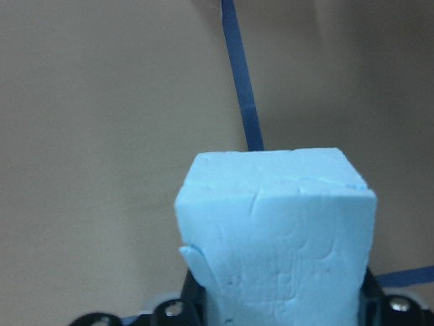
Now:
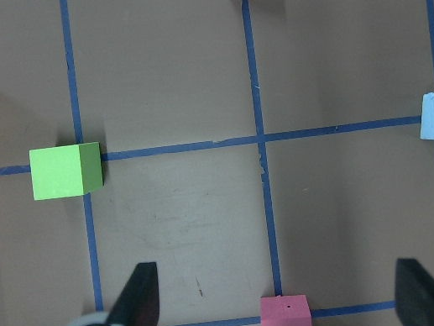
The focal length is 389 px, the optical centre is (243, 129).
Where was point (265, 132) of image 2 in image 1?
hidden
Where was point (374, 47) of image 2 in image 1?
out of view
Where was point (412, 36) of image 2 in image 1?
out of view
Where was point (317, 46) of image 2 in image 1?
[394, 93]
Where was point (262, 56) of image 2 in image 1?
[274, 124]
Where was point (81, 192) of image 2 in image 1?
out of view
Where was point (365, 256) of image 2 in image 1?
out of view
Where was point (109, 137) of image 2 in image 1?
out of view
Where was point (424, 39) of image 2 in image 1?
out of view
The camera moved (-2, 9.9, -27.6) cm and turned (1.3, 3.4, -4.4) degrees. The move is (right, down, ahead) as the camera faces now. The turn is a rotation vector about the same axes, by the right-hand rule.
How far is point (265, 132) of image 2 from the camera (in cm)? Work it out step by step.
Match in image 1: hidden, so can't triangulate
Estimated depth ≈ 51.7 cm
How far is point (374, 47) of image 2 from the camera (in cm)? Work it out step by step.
Match in image 1: out of view, so can't triangulate
Estimated depth ≈ 51.4 cm
